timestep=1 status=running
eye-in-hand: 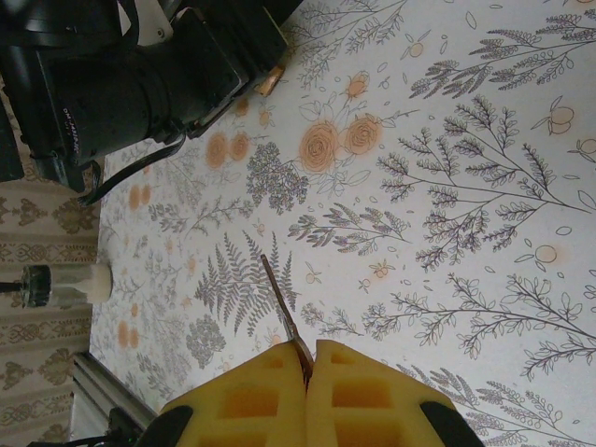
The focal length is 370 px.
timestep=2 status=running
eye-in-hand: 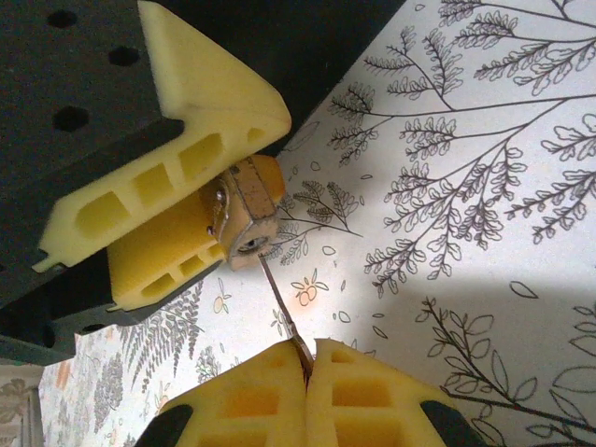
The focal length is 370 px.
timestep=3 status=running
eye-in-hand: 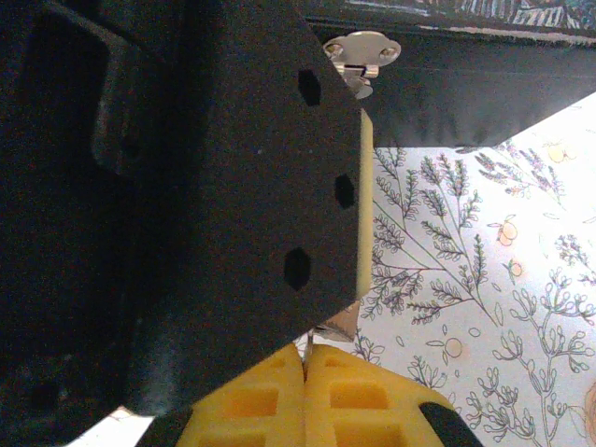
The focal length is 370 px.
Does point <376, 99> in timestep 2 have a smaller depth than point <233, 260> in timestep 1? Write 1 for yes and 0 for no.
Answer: 1
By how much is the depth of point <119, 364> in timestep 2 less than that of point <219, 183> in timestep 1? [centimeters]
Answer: 11.7 cm
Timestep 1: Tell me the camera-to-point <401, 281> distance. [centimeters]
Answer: 23.5 cm
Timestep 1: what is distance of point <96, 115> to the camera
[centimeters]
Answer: 19.5 cm
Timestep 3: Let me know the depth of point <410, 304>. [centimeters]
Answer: 17.1 cm
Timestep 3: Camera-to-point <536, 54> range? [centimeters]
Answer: 11.6 cm
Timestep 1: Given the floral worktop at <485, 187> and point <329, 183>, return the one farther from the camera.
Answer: Point <329, 183>
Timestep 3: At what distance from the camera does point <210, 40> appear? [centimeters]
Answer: 4.4 cm
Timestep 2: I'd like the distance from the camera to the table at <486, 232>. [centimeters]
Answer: 8.3 cm
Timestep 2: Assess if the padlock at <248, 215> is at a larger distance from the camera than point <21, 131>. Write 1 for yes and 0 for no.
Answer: 1
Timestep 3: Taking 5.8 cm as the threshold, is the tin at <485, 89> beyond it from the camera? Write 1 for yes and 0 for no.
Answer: 1
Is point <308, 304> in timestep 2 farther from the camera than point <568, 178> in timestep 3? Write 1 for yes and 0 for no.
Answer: 0
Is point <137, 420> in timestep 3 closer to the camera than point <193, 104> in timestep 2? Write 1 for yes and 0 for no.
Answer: 0
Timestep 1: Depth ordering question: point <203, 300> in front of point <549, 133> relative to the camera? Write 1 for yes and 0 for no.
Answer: 0
